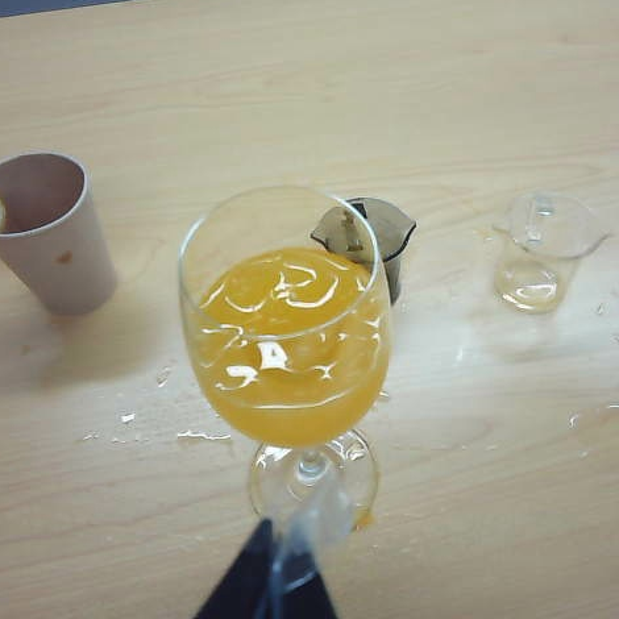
Ignoring sideways offset, the juice seen at column 291, row 345 is ahead of the fingertips along the tool axis by 11cm.
The left-right offset of the beige paper cup with respect to the end effector is 16cm left.
Along the gripper's pointing direction, the beige paper cup lies ahead of the fingertips by 26cm.
